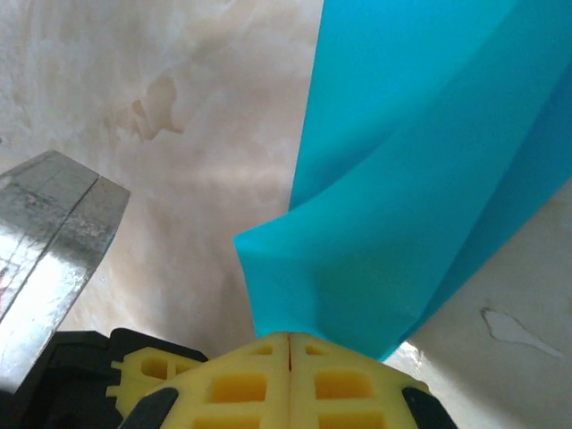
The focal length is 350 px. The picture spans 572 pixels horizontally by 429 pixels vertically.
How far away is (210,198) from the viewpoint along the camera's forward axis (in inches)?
5.77

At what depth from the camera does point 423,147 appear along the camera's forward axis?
0.088 meters

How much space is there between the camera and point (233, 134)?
0.434 feet

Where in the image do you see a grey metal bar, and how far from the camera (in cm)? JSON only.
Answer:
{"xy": [50, 241], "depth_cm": 7.3}

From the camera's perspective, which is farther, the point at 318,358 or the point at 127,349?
the point at 127,349

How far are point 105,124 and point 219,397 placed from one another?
0.182 meters

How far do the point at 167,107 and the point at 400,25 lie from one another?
0.356ft

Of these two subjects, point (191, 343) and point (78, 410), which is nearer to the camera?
point (78, 410)

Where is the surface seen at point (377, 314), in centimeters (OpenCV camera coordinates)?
(2.7, 2.8, 10.3)

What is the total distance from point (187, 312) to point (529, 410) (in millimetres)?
137

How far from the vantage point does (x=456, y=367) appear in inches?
3.54

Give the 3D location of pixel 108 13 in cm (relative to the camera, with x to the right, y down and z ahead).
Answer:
(-9.3, -10.8, 18.3)

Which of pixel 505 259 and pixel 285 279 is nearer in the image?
pixel 505 259

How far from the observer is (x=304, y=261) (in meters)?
0.120

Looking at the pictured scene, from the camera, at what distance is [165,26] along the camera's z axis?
0.151 metres

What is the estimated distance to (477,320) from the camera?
8.5 centimetres

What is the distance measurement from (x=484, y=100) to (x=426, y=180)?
0.072 ft

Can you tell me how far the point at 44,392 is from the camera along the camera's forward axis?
0.331 ft
